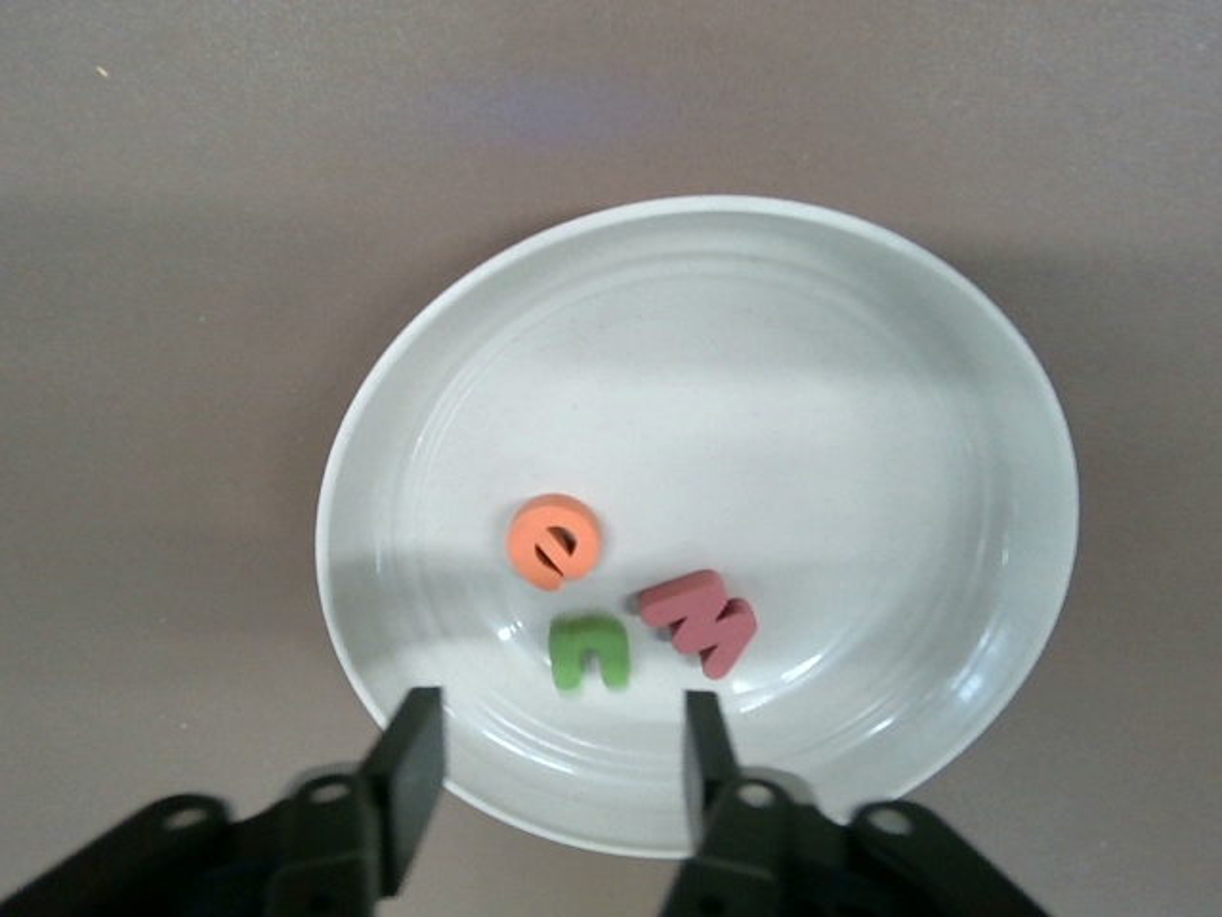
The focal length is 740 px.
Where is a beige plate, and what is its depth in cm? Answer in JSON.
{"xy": [699, 518], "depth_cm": 21.1}
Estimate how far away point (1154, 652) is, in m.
0.24
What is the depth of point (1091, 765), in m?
0.26
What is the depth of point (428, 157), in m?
0.18
